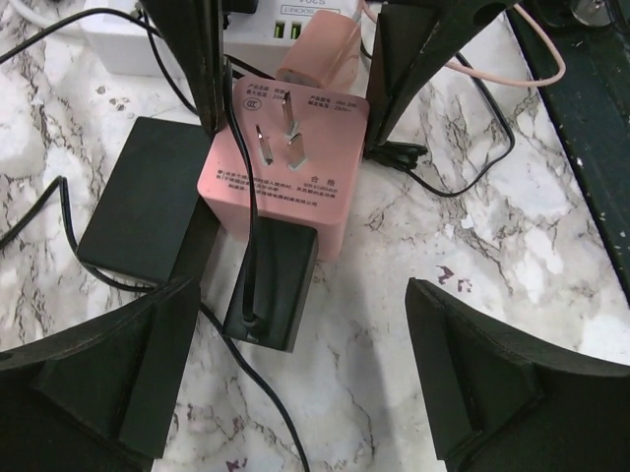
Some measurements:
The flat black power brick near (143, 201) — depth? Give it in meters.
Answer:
0.160 m
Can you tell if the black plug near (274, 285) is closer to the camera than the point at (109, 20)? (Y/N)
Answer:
Y
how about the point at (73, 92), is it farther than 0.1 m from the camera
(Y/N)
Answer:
Y
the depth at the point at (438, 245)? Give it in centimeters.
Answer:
20.9 cm
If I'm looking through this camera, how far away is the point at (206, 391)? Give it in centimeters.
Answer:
18.0 cm
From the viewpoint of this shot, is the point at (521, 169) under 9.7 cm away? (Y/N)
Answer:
N
